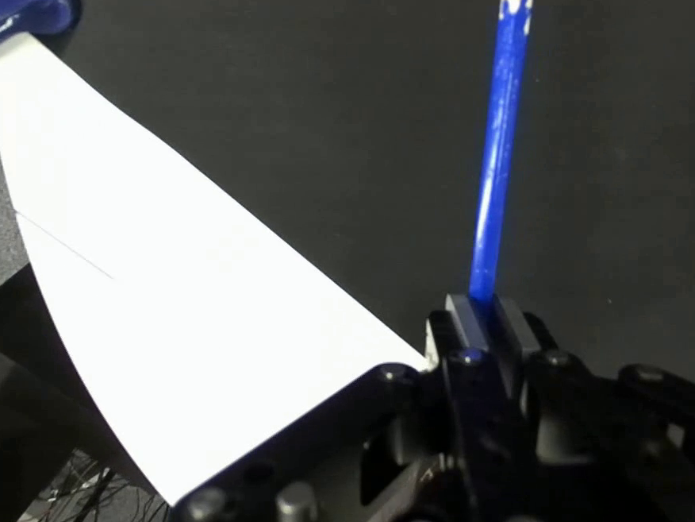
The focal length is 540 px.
### Find the distance between the point at (101,445) and the point at (166,420).
[a] 920 millimetres
[b] 573 millimetres
[a] 920 millimetres

### Tell me the distance from the camera to the point at (166,420).
[a] 179 millimetres
[b] 388 millimetres
[c] 839 millimetres
[b] 388 millimetres

### Where along the depth axis is the point at (301,360), counting from the camera?
[a] 145 millimetres
[b] 71 millimetres
[c] 293 millimetres
[d] 35 millimetres
[c] 293 millimetres

